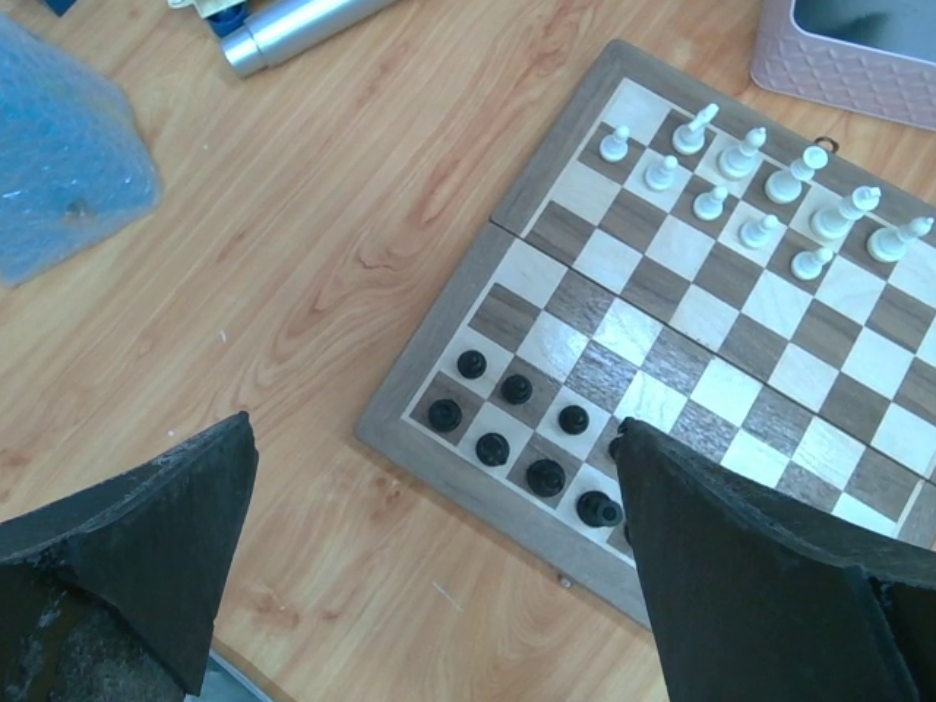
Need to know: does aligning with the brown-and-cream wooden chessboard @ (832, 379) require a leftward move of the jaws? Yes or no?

No.

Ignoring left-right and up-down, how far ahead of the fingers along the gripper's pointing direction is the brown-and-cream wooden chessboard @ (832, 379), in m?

Still 0.126 m.

